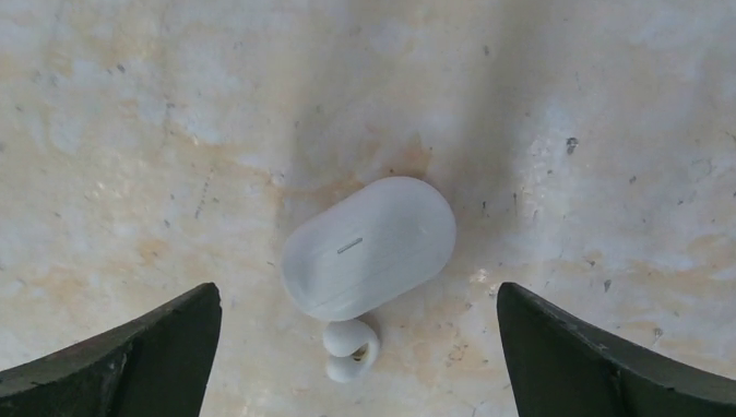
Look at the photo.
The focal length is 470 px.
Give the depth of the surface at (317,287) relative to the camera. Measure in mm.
167mm
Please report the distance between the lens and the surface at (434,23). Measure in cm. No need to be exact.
16cm
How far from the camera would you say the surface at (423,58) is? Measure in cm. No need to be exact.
16cm
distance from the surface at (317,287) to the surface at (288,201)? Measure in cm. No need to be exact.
4cm
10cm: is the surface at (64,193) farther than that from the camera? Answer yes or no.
Yes
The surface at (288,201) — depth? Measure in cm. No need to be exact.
18cm
